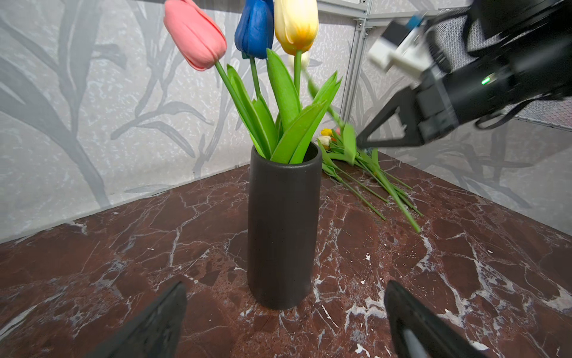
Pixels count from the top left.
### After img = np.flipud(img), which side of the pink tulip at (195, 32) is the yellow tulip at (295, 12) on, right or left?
right

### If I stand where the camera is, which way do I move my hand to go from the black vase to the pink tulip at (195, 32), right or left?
left

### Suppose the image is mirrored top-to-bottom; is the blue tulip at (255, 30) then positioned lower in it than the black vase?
yes

